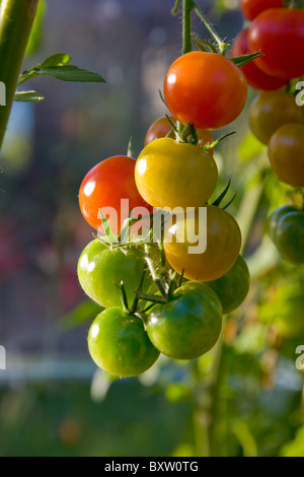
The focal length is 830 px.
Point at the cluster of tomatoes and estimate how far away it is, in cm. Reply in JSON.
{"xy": [165, 264], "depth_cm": 31.4}
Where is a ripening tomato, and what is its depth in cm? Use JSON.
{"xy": [205, 89], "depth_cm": 31.4}
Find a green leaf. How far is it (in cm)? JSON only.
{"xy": [60, 70], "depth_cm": 33.6}
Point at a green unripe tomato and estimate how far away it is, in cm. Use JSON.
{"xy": [186, 322], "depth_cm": 30.0}
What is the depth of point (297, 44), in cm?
39.1
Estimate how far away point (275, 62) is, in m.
0.395
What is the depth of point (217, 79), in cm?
31.2
